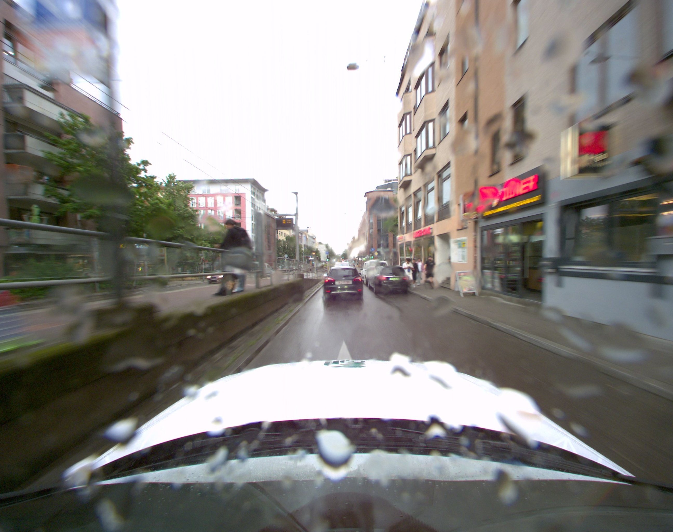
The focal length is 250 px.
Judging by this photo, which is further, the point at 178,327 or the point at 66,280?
the point at 178,327

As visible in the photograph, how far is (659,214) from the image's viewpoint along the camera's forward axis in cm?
430

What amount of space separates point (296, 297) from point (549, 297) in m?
8.74

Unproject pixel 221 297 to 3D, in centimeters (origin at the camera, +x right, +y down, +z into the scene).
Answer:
(-232, 64, 489)

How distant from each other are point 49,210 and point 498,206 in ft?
93.1

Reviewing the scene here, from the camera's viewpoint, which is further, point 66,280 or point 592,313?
point 592,313

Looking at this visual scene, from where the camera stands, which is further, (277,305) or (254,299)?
(277,305)

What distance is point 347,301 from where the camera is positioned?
419 inches

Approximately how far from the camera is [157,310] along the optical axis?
9.11 ft

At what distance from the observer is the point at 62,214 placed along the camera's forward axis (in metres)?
15.3

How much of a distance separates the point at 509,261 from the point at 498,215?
1998 millimetres

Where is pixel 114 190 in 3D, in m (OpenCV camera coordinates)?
(-2.27, -0.73, 2.53)

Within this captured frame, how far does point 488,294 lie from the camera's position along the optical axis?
9.57 meters

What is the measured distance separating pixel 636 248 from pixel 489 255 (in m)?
4.94

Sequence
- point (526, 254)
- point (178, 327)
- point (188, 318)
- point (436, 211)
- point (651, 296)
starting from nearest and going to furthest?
point (178, 327)
point (188, 318)
point (651, 296)
point (526, 254)
point (436, 211)

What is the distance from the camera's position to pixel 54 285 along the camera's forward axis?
1985mm

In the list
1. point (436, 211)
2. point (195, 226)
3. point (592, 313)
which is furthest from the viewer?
point (195, 226)

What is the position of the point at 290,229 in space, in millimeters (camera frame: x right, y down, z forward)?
(-2541, -1738, 12703)

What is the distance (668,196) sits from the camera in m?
4.03

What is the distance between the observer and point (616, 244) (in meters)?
5.11

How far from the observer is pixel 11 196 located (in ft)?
51.4

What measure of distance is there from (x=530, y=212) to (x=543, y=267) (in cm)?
168

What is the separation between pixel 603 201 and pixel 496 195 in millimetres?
3519
